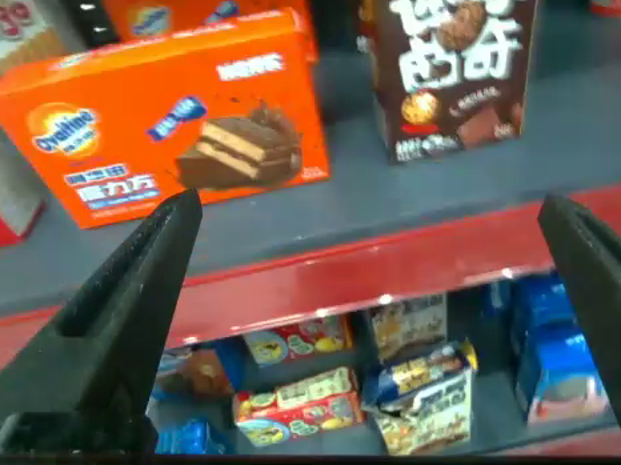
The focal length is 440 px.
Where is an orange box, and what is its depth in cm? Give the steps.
Location: (144, 119)
Edge pixels: (23, 153), (312, 91)
Span in the image = √((312 - 23)² + (153 - 91)²) = 296 px
Actual span ≈ 16.8 cm
Distance from the camera = focal length × actual span / span in the image = 440 × 16.8 / 296 = 25.0 cm
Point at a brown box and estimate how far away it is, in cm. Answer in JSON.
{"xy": [452, 31], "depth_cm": 24.2}
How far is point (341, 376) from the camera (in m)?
0.506
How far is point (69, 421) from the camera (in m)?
0.065
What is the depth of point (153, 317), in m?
0.094
